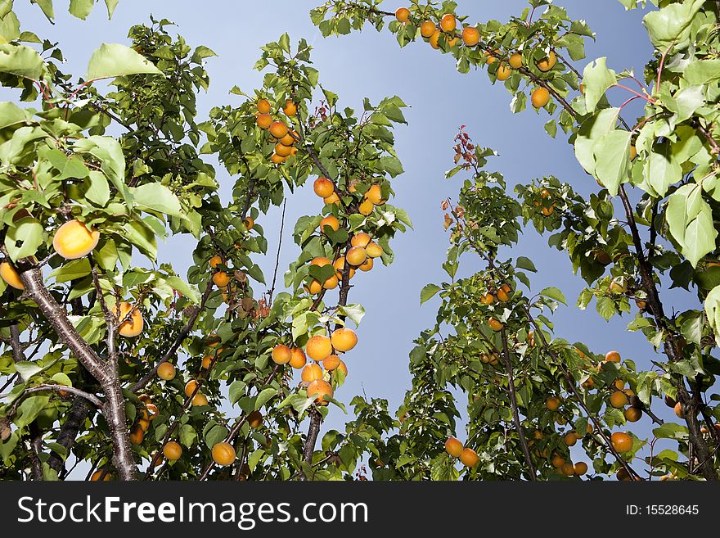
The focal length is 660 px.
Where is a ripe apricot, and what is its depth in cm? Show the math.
Location: (74, 240)
Edge pixels: (52, 244), (99, 235)
Span in the image = sqrt((99 - 52)^2 + (244 - 235)^2) = 48 px
True span ≈ 4.5 cm
Depth = focal length * true span / span in the image = 660 * 4.5 / 48 = 61.9 cm
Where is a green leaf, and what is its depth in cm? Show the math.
Location: (118, 63)
Edge pixels: (89, 63), (161, 71)
Span in the image = sqrt((161 - 89)^2 + (71 - 63)^2) = 72 px
True span ≈ 7.1 cm
Depth = focal length * true span / span in the image = 660 * 7.1 / 72 = 65.1 cm
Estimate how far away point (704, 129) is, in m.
0.634
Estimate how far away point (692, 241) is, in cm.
64.1
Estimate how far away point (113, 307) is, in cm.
76.8
